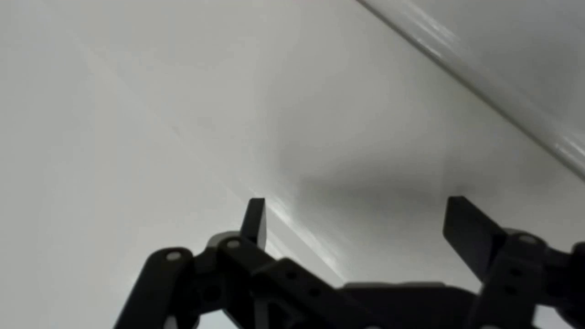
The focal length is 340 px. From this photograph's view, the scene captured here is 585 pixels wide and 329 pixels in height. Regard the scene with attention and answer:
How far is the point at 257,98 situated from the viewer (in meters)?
0.19

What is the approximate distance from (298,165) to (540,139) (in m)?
0.12

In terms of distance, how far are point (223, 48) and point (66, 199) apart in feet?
0.51

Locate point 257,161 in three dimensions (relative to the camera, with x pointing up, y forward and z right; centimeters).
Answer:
(0.3, 19.8, -2.2)

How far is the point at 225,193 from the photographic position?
20.6cm

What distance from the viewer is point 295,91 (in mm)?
187

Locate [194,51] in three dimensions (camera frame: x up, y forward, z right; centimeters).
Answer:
(6.7, 19.5, -5.8)

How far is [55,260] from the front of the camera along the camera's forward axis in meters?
0.25

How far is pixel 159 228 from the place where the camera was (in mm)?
220

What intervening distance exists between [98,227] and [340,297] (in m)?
0.21

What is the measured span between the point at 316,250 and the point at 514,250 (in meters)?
0.11

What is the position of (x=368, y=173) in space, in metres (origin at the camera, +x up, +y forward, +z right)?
(-0.004, 0.186, 0.041)

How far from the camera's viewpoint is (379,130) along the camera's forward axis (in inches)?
7.15

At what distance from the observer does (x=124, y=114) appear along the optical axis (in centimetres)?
21.1

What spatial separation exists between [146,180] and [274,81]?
10.5cm

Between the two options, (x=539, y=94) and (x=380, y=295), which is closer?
(x=380, y=295)

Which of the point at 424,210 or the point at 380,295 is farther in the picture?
the point at 424,210

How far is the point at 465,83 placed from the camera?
170 mm

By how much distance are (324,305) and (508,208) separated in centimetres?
14.0

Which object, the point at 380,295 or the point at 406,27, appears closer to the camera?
the point at 380,295

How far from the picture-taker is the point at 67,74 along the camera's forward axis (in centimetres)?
21.6
